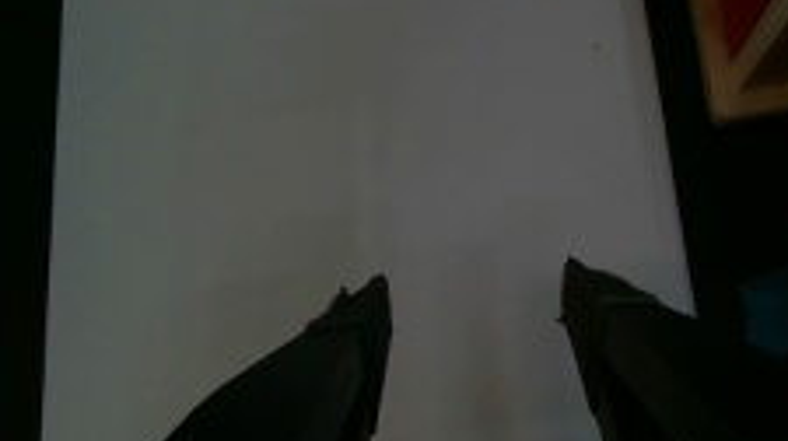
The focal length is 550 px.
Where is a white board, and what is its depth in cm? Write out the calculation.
Pixel: (439, 82)
Endpoints: (54, 234), (677, 234)
Size in the image = 677 - 54 = 623 px
True size ≈ 26.3 cm
Depth = focal length × true size / size in the image = 550 × 26.3 / 623 = 23.2 cm
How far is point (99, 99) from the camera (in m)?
0.251
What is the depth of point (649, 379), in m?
0.096
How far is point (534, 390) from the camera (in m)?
0.205
